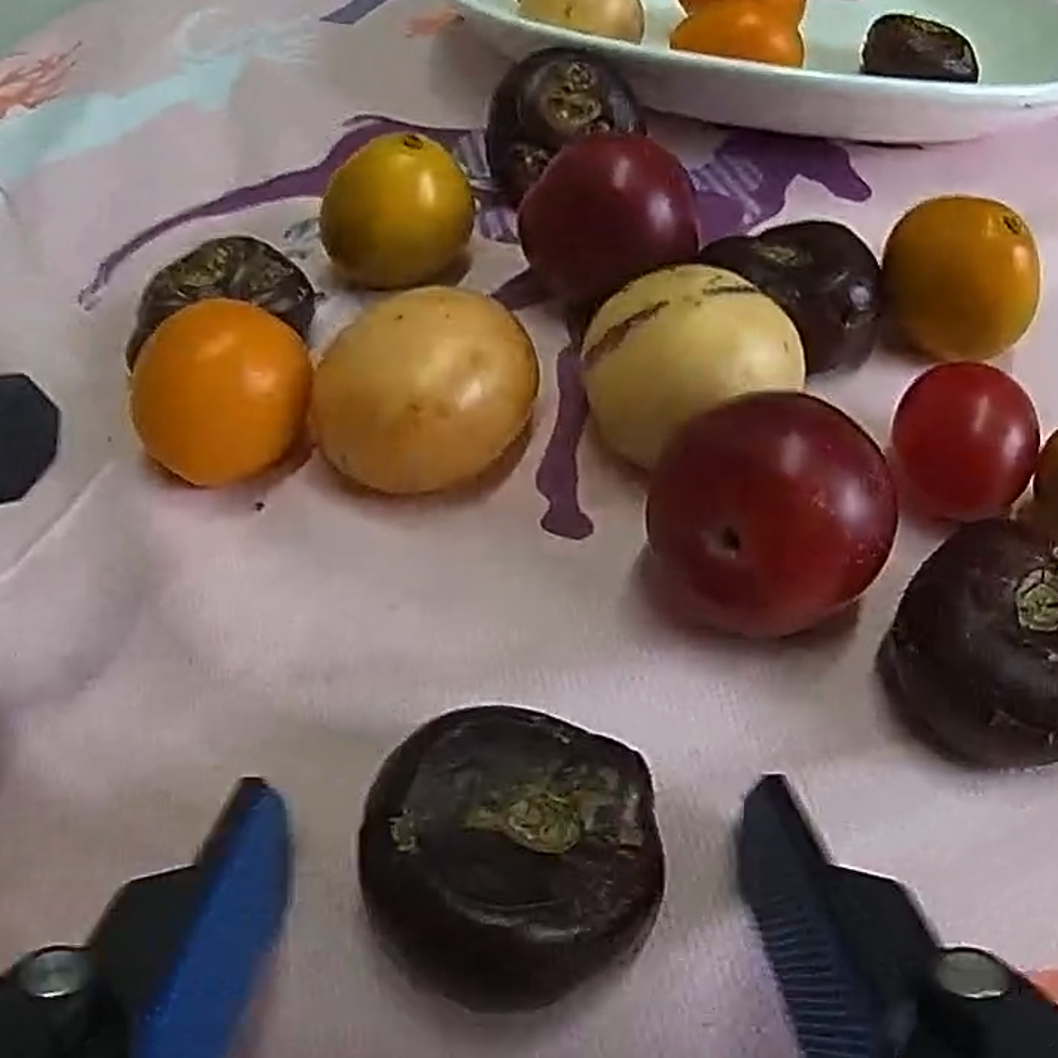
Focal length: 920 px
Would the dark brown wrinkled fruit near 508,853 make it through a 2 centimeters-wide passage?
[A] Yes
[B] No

[B] No

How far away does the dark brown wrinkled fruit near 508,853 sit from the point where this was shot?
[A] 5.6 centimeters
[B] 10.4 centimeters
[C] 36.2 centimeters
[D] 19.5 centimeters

[B] 10.4 centimeters

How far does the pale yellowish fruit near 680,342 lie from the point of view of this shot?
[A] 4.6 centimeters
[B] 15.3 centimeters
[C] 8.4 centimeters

[B] 15.3 centimeters

